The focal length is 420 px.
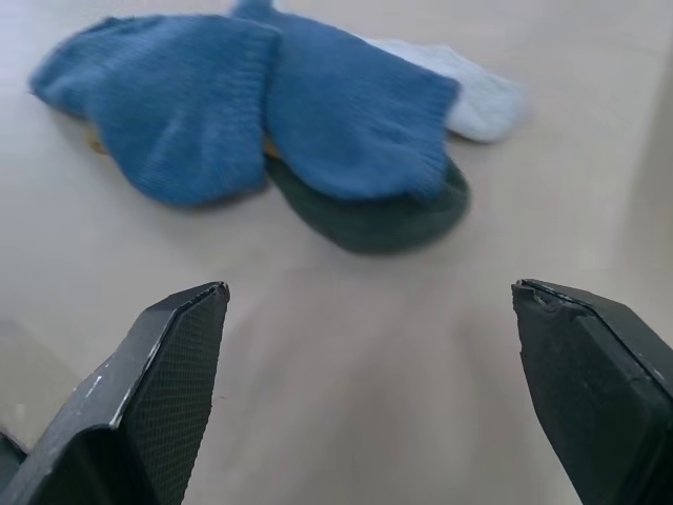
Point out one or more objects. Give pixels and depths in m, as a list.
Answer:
- pale grey sock (475,102): 0.203 m
- royal-blue sock (180,100): 0.178 m

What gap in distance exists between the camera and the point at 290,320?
13.9 cm

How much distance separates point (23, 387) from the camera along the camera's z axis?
0.414 feet

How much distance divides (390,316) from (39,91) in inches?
8.51

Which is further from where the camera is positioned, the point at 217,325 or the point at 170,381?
the point at 217,325

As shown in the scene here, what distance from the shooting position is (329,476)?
10.2 cm

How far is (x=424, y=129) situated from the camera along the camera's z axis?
177 millimetres

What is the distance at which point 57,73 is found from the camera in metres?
0.210

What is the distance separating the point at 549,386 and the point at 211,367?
68mm

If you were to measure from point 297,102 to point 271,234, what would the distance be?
6.3cm

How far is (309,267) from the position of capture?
0.506 feet

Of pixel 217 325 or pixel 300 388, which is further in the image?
pixel 300 388

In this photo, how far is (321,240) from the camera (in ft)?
0.535

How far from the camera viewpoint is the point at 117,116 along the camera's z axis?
0.182 meters

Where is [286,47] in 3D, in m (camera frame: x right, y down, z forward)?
(-0.022, -0.099, 0.200)

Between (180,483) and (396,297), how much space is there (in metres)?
0.092

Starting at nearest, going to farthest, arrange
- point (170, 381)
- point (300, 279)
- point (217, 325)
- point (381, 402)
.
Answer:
point (170, 381)
point (217, 325)
point (381, 402)
point (300, 279)

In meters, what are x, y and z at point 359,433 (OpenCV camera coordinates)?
(0.008, 0.049, 0.111)
